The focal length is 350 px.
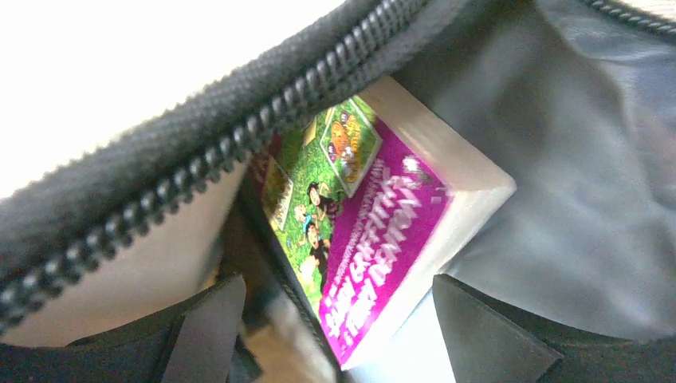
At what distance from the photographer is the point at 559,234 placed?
0.150 metres

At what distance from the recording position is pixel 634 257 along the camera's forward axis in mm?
132

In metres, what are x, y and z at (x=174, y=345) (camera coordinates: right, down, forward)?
(-0.041, 0.036, 0.083)

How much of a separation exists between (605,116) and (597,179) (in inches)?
1.00

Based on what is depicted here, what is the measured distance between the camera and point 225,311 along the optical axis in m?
0.119

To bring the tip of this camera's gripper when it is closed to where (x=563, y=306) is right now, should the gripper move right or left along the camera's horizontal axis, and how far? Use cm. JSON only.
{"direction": "right", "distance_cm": 9.8}

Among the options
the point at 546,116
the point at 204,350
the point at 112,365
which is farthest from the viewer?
the point at 546,116

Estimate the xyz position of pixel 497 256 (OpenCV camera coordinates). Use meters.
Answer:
(0.075, 0.030, 0.169)

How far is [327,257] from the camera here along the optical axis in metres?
0.184

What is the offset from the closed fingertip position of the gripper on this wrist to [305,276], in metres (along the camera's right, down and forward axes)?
(-0.020, 0.011, 0.057)

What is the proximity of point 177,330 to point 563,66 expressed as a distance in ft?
0.570

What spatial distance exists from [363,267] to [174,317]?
0.090 metres

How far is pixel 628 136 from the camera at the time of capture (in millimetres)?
133

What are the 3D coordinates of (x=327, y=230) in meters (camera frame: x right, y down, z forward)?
(-0.009, 0.018, 0.183)

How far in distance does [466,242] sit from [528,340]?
9.5cm

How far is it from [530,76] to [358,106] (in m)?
0.080

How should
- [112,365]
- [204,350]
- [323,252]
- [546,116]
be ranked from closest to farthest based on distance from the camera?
[112,365] < [204,350] < [546,116] < [323,252]

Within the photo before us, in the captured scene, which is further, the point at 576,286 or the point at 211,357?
the point at 576,286

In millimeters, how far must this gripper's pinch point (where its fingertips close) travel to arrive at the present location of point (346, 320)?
42

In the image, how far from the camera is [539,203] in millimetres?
156

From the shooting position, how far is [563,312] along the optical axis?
14.9 centimetres

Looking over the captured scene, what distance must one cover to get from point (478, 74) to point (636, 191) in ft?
0.279

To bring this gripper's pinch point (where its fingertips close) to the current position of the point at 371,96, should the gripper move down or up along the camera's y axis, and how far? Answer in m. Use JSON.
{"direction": "up", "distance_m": 0.081}

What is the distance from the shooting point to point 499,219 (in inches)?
6.61

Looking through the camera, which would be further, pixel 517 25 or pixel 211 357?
pixel 517 25

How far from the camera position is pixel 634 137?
13.1 centimetres
